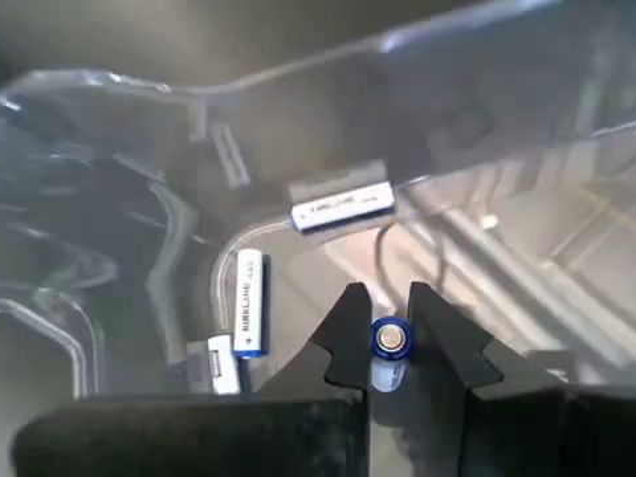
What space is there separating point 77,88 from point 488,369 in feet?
0.85

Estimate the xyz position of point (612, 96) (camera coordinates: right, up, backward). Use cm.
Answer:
(12.4, 6.0, -17.2)

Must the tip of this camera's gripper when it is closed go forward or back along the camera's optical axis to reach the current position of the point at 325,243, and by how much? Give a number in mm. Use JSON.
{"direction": "forward", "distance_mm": 70}

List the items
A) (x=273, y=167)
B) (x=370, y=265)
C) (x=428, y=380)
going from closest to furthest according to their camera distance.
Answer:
(x=428, y=380) → (x=370, y=265) → (x=273, y=167)

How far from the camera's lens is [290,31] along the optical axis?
0.22 m

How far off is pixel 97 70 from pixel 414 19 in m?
0.17

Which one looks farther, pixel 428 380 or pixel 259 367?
pixel 259 367

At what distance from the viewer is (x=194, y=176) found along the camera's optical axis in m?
0.21

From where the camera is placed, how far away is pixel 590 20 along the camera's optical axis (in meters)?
0.18

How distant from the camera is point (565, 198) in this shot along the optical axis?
0.16 m

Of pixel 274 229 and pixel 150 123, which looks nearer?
pixel 274 229

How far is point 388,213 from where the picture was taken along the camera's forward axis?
0.18 metres

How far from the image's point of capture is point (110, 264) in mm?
211

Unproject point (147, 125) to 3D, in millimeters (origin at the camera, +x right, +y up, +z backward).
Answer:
(-87, 58, -228)

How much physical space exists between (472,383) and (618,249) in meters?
0.13

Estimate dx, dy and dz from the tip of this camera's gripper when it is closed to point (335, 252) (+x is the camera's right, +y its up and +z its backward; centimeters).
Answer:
(-1.0, 1.3, -6.7)

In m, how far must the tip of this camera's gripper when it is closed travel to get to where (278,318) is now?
0.07

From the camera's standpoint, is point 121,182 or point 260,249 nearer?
point 260,249

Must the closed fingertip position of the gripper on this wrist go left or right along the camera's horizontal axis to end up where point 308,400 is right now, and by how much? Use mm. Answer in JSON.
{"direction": "left", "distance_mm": 18}

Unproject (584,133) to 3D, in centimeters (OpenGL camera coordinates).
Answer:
(11.0, 4.3, -17.1)

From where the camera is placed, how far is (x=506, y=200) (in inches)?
6.63

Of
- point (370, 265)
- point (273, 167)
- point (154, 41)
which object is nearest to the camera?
point (370, 265)

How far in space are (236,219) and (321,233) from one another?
0.04 meters

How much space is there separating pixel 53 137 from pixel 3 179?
3.5cm

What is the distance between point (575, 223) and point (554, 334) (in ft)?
0.15

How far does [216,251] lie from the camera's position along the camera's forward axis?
192 millimetres

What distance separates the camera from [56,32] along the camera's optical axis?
0.26 metres
